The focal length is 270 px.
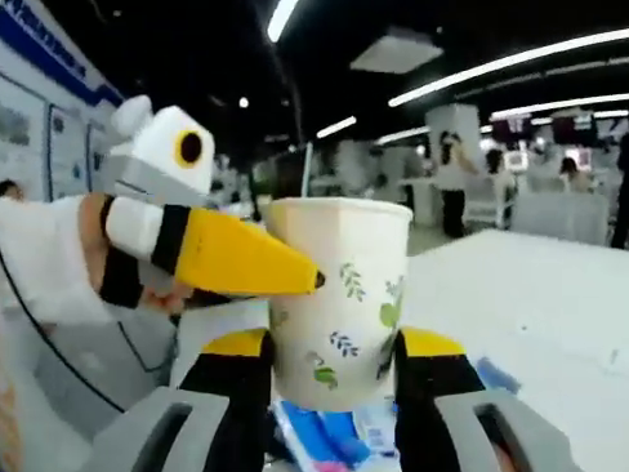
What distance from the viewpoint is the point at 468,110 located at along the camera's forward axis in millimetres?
3396

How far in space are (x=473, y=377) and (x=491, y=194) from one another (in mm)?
3002

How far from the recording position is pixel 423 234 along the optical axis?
3899mm

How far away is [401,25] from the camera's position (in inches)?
90.54

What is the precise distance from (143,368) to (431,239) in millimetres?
3737

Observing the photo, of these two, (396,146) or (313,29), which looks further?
(396,146)

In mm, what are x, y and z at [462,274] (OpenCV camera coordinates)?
(398, 112, 663)

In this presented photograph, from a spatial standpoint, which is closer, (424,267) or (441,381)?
(441,381)

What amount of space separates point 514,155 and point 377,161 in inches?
94.02

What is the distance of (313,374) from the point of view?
95 mm

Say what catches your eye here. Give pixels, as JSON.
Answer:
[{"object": "packet", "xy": [325, 445]}, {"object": "table", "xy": [570, 319]}]

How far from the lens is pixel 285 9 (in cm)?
175.4

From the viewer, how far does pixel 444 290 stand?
60.0 centimetres

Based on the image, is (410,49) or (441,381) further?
(410,49)

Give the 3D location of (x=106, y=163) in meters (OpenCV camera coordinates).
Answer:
(-0.142, -0.044, 0.140)

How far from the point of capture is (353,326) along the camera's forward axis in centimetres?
9.1

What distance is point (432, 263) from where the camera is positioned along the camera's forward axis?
0.78 meters

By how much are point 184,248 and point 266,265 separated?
3.0 centimetres
